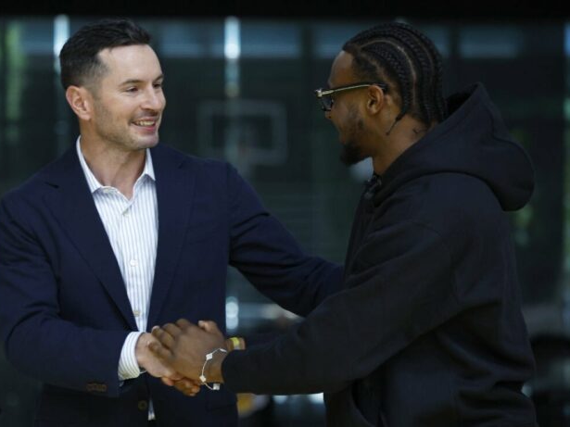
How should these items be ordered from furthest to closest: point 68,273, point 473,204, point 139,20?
point 139,20 → point 68,273 → point 473,204

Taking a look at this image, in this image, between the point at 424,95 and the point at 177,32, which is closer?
the point at 424,95

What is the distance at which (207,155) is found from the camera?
20.1 m

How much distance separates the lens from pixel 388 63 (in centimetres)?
545

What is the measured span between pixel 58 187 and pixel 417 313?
5.64 ft

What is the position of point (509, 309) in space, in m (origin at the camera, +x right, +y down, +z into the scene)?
(0.53, 0.23, 5.27)

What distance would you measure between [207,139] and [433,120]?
573 inches

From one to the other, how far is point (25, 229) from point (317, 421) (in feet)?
44.9

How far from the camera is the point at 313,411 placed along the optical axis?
1990 centimetres

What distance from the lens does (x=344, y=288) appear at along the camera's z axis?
5.34 metres

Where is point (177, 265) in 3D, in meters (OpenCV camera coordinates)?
(-0.31, 0.15, 6.45)

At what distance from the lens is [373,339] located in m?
5.16

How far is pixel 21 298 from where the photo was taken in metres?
6.25

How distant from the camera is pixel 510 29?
66.1ft

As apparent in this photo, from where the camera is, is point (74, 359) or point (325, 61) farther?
point (325, 61)

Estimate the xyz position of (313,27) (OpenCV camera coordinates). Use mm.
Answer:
(259, -1682, 20016)

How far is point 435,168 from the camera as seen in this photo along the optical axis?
5214 mm

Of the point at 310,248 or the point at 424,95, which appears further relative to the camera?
the point at 310,248

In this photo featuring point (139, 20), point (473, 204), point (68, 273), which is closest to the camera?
point (473, 204)

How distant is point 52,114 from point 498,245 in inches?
593

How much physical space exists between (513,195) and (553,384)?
12.2m

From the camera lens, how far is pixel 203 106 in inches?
786

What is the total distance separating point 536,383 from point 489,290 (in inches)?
496
